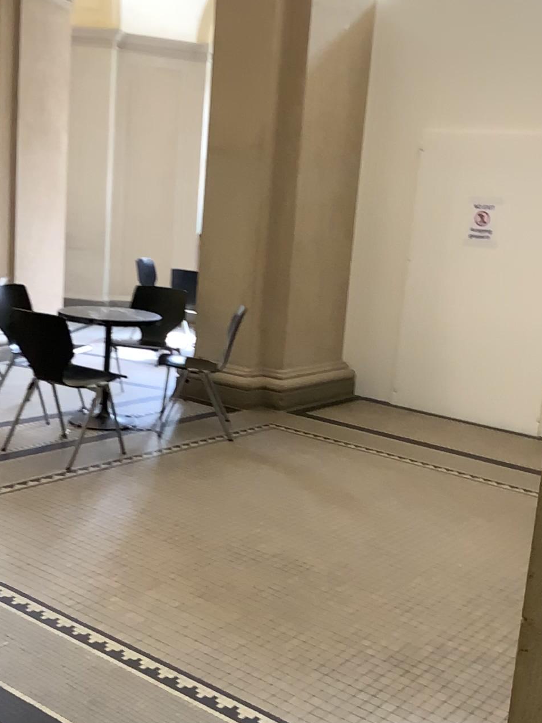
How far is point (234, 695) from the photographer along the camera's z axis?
8.91 feet

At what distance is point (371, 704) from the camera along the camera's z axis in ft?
8.96

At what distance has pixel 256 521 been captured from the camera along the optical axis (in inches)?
167

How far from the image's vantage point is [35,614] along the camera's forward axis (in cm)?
313

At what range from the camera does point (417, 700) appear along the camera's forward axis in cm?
278

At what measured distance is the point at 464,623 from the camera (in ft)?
10.9

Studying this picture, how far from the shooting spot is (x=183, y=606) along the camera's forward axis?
330 centimetres

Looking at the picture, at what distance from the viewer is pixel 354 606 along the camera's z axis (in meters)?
3.41
